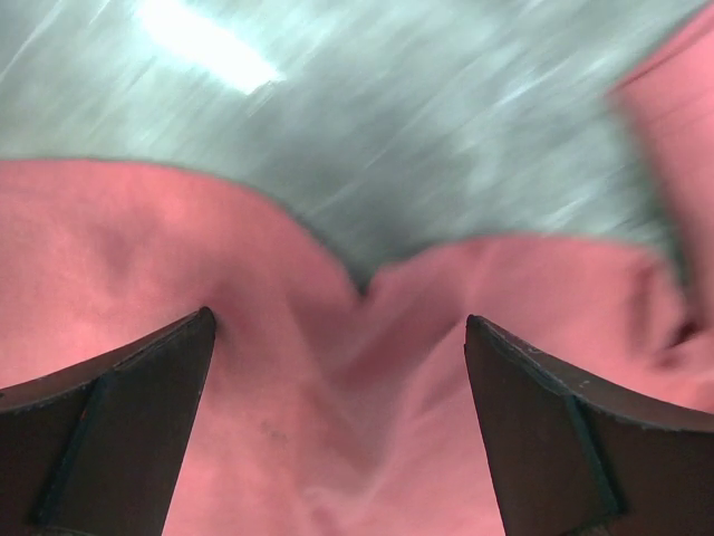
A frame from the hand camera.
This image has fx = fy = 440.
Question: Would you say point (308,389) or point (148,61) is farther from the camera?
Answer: point (308,389)

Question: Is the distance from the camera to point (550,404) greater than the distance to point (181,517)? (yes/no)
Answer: no

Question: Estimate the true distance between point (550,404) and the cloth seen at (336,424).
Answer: 9.9 centimeters

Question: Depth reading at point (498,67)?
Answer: 13.7 centimeters

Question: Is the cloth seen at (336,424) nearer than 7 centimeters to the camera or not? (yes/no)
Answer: no

